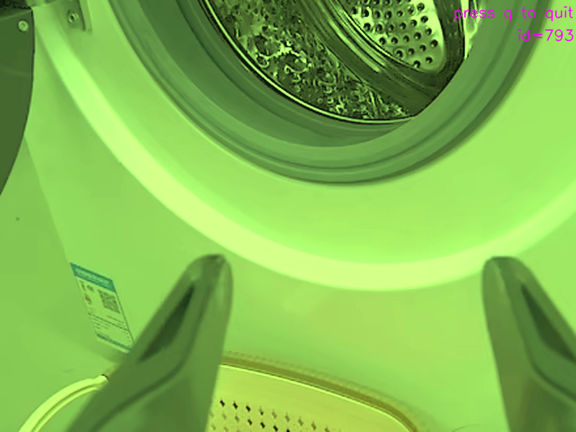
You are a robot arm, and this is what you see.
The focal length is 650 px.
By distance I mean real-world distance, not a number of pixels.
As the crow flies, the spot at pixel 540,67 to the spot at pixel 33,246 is 83cm.
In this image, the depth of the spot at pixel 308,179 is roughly 46cm.
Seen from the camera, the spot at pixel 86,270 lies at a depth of 65cm.
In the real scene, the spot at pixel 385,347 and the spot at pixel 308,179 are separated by 14cm, point to point.
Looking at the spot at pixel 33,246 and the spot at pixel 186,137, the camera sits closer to the spot at pixel 186,137.
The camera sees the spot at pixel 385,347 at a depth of 47cm.
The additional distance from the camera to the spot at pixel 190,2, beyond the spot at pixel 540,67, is 19cm.
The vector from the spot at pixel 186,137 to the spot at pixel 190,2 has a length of 11cm.
